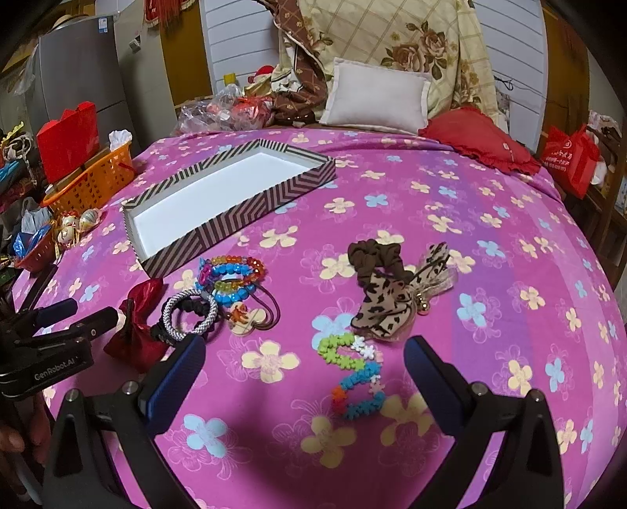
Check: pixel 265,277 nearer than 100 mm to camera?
No.
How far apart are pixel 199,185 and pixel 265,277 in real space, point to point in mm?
290
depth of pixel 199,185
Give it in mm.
419
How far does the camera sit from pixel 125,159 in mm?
495
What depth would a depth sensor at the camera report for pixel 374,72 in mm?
708
